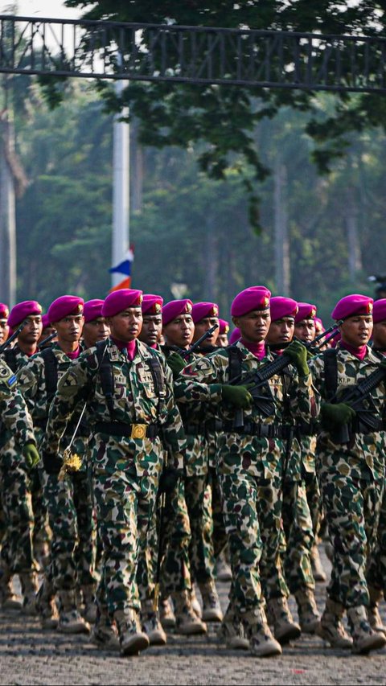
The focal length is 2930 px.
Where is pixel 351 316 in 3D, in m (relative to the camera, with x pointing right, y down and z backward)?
(0.96, -0.16, -17.64)

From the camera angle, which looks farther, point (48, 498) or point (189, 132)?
point (189, 132)

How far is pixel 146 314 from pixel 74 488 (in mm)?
1818

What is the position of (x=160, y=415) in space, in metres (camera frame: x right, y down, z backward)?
(-0.19, 0.42, -17.10)

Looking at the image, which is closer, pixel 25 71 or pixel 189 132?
pixel 25 71

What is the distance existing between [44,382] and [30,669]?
4172 mm

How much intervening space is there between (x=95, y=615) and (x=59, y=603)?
0.47 metres

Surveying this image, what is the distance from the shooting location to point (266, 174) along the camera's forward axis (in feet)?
123

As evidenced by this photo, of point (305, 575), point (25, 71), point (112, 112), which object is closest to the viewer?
point (305, 575)

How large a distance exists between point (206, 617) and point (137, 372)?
2803 mm

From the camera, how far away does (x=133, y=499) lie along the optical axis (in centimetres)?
1678

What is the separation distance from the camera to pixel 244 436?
1725 cm

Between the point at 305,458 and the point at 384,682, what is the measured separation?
4.06 m

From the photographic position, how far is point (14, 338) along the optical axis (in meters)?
21.2

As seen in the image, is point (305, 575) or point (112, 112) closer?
point (305, 575)

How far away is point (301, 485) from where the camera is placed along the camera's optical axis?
59.1 ft

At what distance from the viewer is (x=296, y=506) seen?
17.9 m

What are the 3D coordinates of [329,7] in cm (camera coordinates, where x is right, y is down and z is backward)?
(138, -338, -2951)

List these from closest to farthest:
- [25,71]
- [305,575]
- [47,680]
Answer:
1. [47,680]
2. [305,575]
3. [25,71]

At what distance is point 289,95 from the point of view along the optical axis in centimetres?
3389

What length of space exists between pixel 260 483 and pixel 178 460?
0.50 metres

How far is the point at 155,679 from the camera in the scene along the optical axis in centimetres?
1521

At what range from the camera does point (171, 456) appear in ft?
56.3
